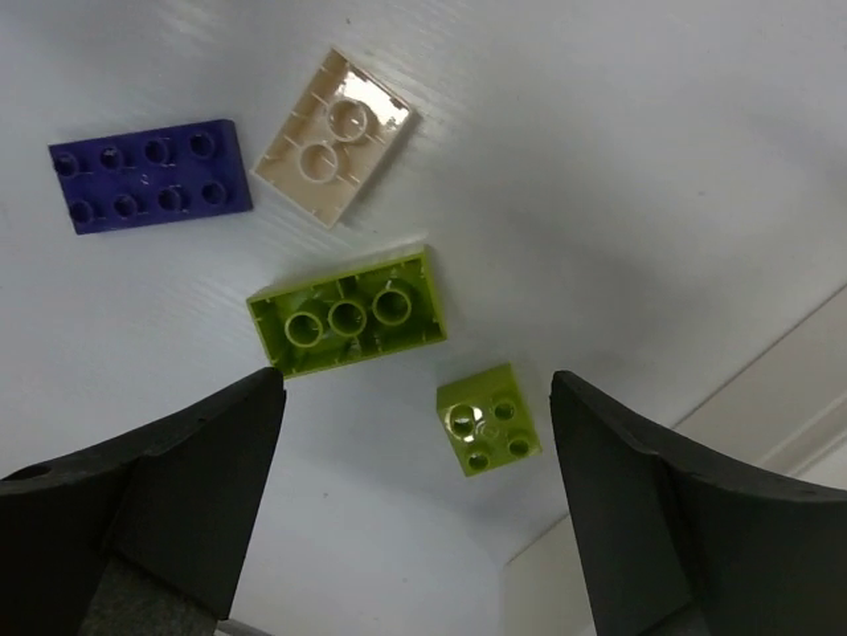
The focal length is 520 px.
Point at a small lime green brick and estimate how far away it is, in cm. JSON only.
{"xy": [491, 420], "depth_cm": 19.2}
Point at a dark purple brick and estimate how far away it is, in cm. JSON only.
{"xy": [151, 176], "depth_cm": 17.9}
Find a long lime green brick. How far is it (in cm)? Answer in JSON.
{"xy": [348, 316], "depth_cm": 18.5}
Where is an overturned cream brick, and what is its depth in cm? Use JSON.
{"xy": [336, 155], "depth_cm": 16.4}
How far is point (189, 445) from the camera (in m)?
0.09
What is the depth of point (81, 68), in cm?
17.6
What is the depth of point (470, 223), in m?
0.19
